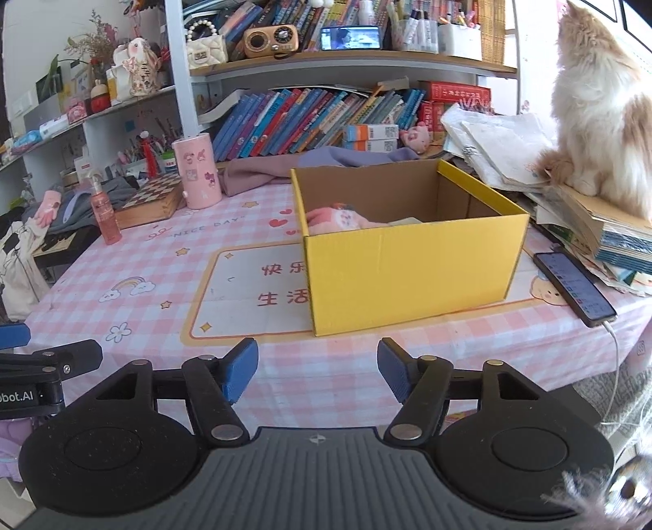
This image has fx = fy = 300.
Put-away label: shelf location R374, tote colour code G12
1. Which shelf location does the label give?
R374
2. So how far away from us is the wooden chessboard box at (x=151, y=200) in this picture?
59.5 centimeters
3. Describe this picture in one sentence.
Black gripper jaws with blue pads face a cluttered desk where an open yellow box sits in front of shelves of books, with a fluffy cat at the right.
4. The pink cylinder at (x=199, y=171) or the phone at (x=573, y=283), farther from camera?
The pink cylinder
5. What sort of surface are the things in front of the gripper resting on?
They are on a table covered with a pink and white checked cloth.
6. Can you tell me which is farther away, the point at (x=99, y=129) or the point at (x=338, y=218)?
The point at (x=99, y=129)
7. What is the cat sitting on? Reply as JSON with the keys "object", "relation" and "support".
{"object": "cat", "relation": "on", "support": "stack of books and papers"}
